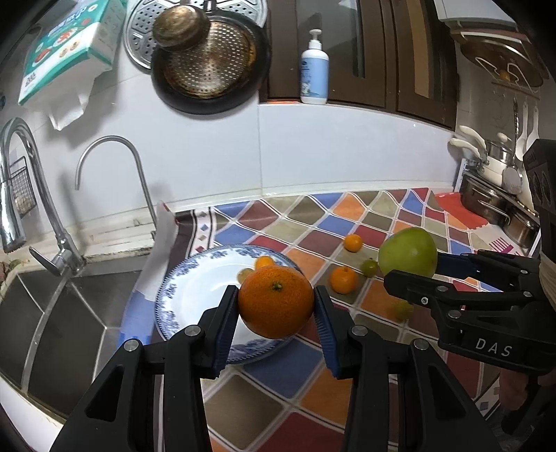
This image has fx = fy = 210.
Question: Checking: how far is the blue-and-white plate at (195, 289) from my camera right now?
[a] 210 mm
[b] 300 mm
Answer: [b]

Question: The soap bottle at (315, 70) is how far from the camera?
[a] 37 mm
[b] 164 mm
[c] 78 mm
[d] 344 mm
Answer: [d]

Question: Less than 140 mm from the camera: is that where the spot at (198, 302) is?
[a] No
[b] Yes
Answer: [a]

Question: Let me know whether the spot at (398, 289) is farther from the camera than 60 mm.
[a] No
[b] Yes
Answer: [b]

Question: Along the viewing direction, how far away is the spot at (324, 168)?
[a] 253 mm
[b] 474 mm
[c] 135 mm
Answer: [b]

